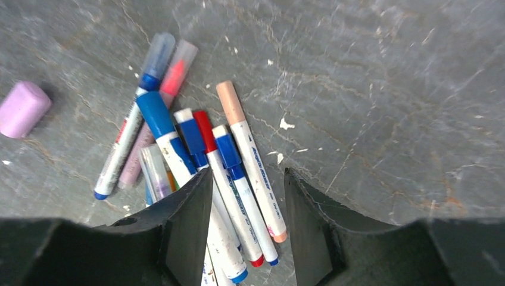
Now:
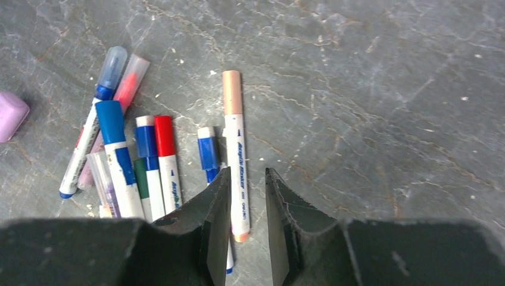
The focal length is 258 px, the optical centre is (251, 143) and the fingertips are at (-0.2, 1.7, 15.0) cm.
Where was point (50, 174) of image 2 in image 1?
[79, 174]
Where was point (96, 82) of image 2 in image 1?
[138, 71]
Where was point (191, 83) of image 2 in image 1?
[246, 73]
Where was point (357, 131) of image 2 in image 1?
[413, 119]
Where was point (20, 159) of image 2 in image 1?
[40, 159]
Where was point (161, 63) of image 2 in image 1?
[213, 52]
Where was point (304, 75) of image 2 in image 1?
[362, 65]
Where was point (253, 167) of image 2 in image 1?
[312, 157]
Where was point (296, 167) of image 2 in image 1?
[355, 155]
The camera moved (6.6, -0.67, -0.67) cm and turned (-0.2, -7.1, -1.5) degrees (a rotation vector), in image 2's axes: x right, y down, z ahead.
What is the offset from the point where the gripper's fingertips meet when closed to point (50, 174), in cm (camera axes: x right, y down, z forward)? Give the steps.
Match in image 1: (79, 174)
Lens distortion: small
With the camera's turn undone = (79, 174) rotated by (0.2, 7.1, 1.5) degrees = (121, 167)
Disparity in x = 121 - 50 = 71 px
Pixels from centre = 121 - 251 = -130 px
Depth = (focal length * move right - pixels from centre * move ahead) / disparity = (258 * 6.6 - (-130) * (-0.67)) / 71 = (1702.8 - 87.1) / 71 = 1615.7 / 71 = 22.8 cm
Right of the camera = (x - centre x) * depth / focal length = (50 - 251) * 22.8 / 258 = -17.8 cm
Down from the camera = (y - centre y) * depth / focal length = (174 - 143) * 22.8 / 258 = 2.7 cm
From the fingertips = (right, down, depth) - fingertips = (-17.8, 2.7, 22.8) - (-0.2, 1.7, 15.0) = (-17.6, 1.0, 7.8) cm
If I closed now, would that point be between the fingertips? no
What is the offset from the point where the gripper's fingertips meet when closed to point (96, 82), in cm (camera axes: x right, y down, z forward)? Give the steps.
Match in image 1: (138, 71)
Lens distortion: small
With the camera's turn undone = (138, 71) rotated by (0.2, 7.1, 1.5) degrees = (176, 71)
Disparity in x = 176 - 96 = 80 px
Pixels from centre = 176 - 251 = -75 px
Depth = (focal length * move right - pixels from centre * move ahead) / disparity = (258 * 6.6 - (-75) * (-0.67)) / 80 = (1702.8 - 50.25) / 80 = 1652.55 / 80 = 20.7 cm
Right of the camera = (x - centre x) * depth / focal length = (96 - 251) * 20.7 / 258 = -12.4 cm
Down from the camera = (y - centre y) * depth / focal length = (82 - 143) * 20.7 / 258 = -4.9 cm
From the fingertips = (right, down, depth) - fingertips = (-12.4, -4.9, 20.7) - (-0.2, 1.7, 15.0) = (-12.2, -6.6, 5.7) cm
If I closed now, would that point be between the fingertips? no
